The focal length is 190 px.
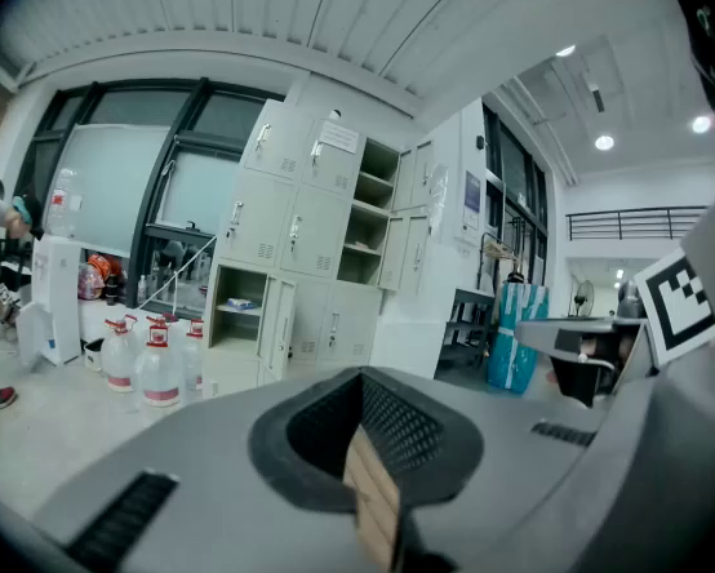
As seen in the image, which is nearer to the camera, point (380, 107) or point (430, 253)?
point (430, 253)

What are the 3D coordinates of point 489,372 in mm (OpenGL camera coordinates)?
(1096, -733, -1387)

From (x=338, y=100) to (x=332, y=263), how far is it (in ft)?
5.21

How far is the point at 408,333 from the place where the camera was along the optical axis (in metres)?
1.15

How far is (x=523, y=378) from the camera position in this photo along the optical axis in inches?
41.73

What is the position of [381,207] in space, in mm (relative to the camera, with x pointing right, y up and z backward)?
(167, 553, -1283)

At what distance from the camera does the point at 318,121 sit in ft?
2.88

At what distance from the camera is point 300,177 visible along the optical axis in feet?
2.92

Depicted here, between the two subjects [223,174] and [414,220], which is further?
[223,174]

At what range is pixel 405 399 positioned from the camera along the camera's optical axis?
0.247ft

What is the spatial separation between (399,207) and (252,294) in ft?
3.65

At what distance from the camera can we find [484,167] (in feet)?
6.68

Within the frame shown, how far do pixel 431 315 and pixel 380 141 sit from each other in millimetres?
1164

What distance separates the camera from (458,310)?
1.99m

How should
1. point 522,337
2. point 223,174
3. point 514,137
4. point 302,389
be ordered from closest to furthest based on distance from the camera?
point 302,389
point 522,337
point 223,174
point 514,137

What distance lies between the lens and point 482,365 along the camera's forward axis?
184.4 centimetres

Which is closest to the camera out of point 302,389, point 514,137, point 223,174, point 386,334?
point 302,389

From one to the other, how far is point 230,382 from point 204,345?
237 millimetres

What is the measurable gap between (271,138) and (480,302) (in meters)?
2.04

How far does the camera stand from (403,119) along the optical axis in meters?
1.56

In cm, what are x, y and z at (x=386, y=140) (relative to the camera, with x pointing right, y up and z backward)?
(27.3, 136.3, -152.2)

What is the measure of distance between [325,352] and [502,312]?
148.5 cm
